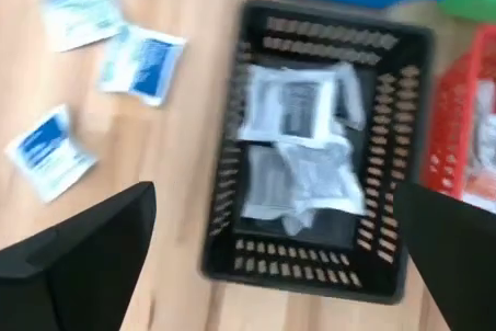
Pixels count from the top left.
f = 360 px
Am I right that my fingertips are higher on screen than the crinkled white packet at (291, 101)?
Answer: No.
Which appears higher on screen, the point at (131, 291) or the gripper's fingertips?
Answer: The gripper's fingertips are higher in the picture.
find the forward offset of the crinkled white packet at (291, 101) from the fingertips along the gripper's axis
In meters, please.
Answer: Roughly 0.124 meters.
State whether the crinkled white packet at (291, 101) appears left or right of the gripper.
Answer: Right, as far as I can tell.
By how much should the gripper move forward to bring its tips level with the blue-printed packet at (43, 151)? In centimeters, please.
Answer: Around 12.5 centimeters forward.
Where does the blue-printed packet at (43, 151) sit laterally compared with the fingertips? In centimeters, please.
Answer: 14.9 centimeters to the left to line up with the blue-printed packet at (43, 151).
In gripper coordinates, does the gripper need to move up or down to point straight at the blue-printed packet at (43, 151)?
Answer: For pointing at the blue-printed packet at (43, 151), the required vertical shift in the gripper frame is down.
